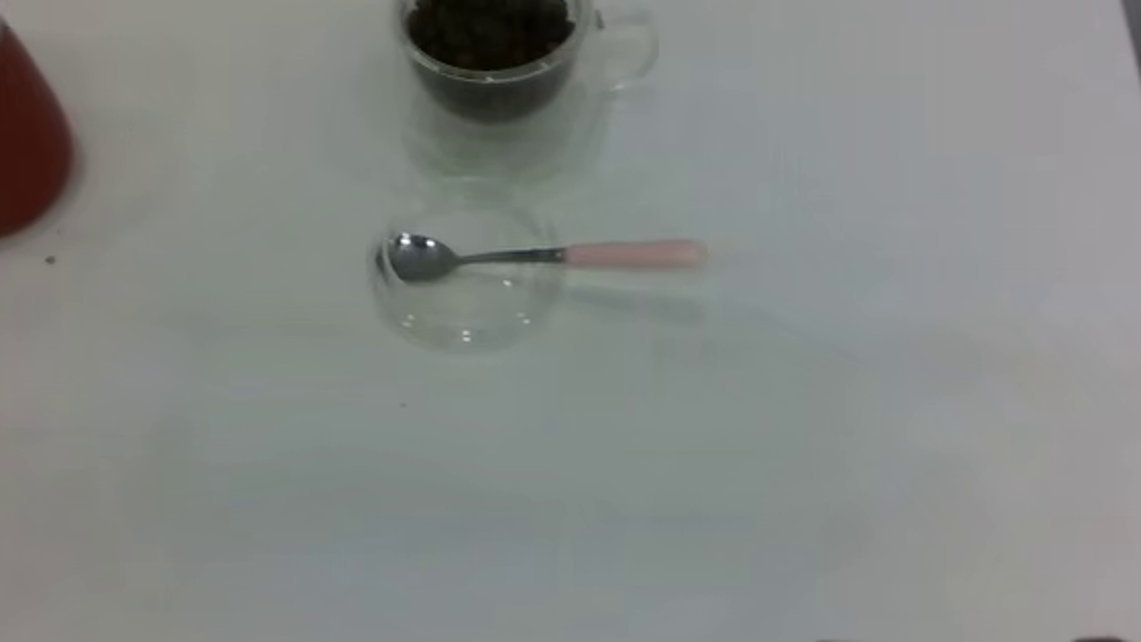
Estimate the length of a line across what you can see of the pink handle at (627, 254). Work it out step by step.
Physical size ≈ 6.3 cm
Endpoints: (566, 254), (704, 254)
Size in pixels = 704 - 566 = 138 px
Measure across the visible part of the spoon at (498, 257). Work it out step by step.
Physical size ≈ 14.5 cm
Endpoints: (387, 257), (704, 257)
Size in pixels = 704 - 387 = 317 px
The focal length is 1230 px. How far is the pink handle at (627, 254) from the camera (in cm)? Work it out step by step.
Depth = focal length · physical size / size in pixels = 1230 · 6.3 / 138 = 56.2 cm
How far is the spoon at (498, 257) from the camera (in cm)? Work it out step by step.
Depth = focal length · physical size / size in pixels = 1230 · 14.5 / 317 = 56.3 cm
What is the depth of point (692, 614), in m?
0.481
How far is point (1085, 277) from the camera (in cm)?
54.6
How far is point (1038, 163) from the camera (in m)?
0.577
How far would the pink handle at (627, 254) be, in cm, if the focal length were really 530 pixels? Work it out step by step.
Depth = focal length · physical size / size in pixels = 530 · 6.3 / 138 = 24.2 cm
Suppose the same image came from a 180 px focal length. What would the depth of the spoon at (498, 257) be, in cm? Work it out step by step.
Depth = focal length · physical size / size in pixels = 180 · 14.5 / 317 = 8.2 cm
